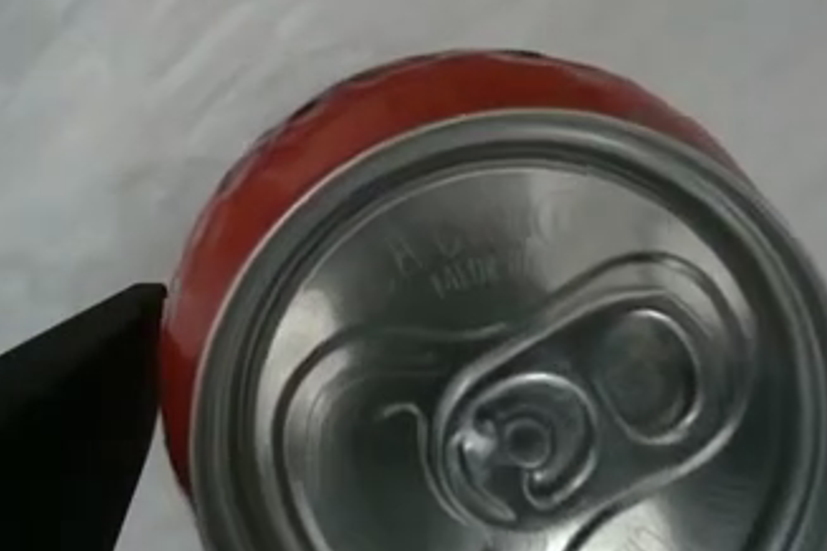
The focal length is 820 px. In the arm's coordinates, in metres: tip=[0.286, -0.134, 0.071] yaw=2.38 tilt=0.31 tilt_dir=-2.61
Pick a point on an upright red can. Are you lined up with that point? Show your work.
Upright red can: pixel (509, 395)
Going straight down, the gripper lands at: (426, 317)
Gap right in the image ~ 0.000 m
Gap up in the image ~ 0.001 m
Image right, in the arm's axes = (cos(yaw), sin(yaw)) = (cos(2.38), sin(2.38)) = (-0.724, 0.690)
Image up, in the arm's axes = (-sin(yaw), cos(yaw)) = (-0.690, -0.724)
Move = gap right * image right + gap up * image up = 0.000 * (-0.724, 0.690) + 0.001 * (-0.690, -0.724) = (-0.001, -0.001) m
Target = tip + move = (0.286, -0.134) + (-0.001, -0.001) = (0.285, -0.135) m
Distance to move = sqrt((-0.001)**2 + (-0.001)**2) = 0.001 m
Lined up (within 0.02 m)? 0.001 < 0.02, so yes
